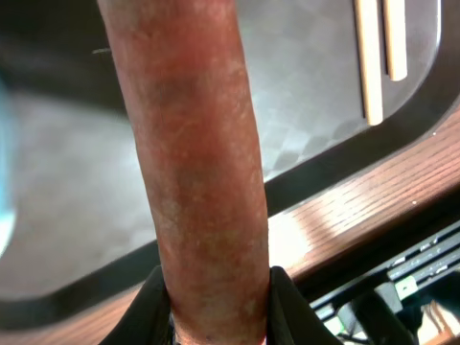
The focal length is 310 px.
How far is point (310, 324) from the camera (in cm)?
6.0
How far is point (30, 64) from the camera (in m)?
0.114
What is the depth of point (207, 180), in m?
0.069
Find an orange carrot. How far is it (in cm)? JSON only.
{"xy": [197, 144], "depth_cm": 6.6}
